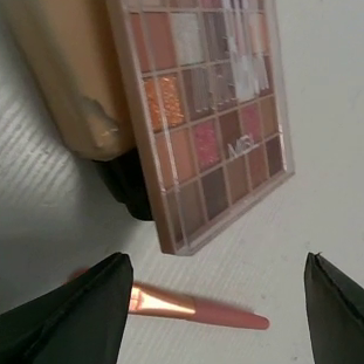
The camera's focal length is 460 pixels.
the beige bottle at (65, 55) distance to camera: 148 millimetres
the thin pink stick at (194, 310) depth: 210 millimetres
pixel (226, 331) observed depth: 233 millimetres
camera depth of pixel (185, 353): 221 millimetres
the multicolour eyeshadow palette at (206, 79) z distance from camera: 172 millimetres
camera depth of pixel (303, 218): 255 millimetres
